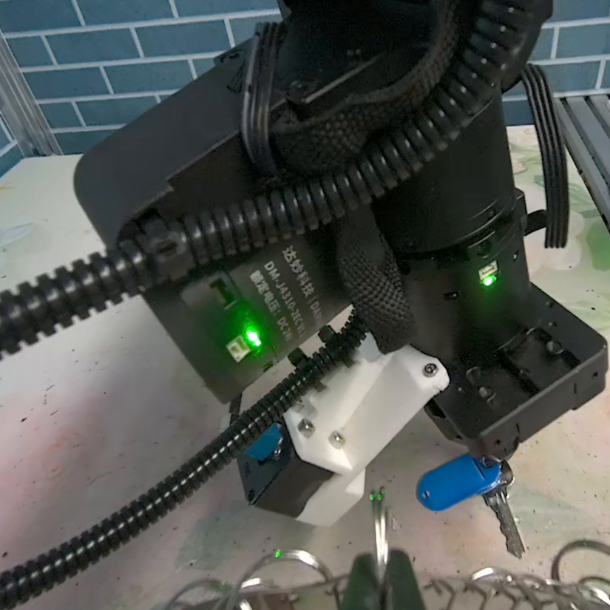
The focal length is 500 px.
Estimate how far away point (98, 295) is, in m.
0.086
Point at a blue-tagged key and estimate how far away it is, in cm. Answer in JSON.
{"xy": [467, 477], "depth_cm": 20.0}
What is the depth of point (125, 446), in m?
0.322
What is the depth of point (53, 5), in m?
0.615
